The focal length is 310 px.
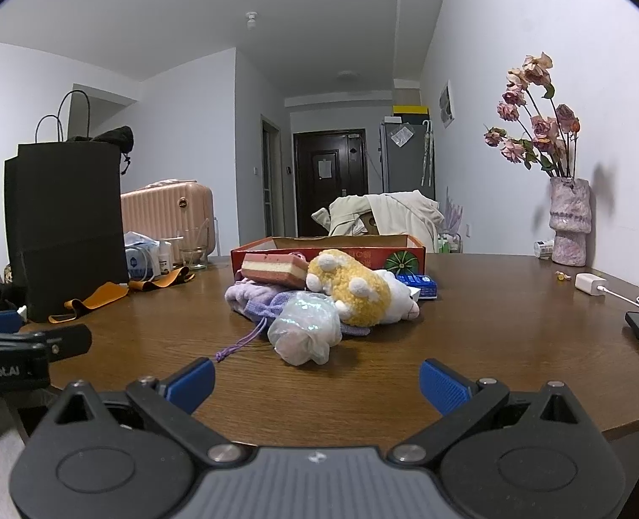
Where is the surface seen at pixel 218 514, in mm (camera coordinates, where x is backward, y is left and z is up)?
(-35, 16, -39)

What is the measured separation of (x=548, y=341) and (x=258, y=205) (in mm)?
3608

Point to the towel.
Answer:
[243, 296]

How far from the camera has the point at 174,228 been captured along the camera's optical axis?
0.818 m

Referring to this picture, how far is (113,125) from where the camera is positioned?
309.5 cm

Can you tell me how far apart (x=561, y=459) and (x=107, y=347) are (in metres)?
0.416

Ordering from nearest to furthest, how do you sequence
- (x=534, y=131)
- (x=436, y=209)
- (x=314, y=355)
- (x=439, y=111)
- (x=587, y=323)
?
(x=314, y=355)
(x=587, y=323)
(x=534, y=131)
(x=436, y=209)
(x=439, y=111)

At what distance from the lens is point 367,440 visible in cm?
17.1

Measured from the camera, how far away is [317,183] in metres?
5.040

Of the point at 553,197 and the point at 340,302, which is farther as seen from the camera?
the point at 553,197

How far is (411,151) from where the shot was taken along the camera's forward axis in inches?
121.73

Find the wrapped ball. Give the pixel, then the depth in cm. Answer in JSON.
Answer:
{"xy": [307, 332], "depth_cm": 25.3}

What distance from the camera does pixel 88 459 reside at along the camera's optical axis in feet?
0.126

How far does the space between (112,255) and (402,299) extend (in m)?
0.582

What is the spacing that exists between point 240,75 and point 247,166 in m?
1.073

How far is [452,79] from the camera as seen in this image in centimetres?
195.8

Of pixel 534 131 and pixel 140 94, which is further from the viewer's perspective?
pixel 140 94

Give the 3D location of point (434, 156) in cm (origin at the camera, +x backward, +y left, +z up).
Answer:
(-302.3, -119.2, 109.4)

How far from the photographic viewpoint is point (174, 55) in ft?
8.629
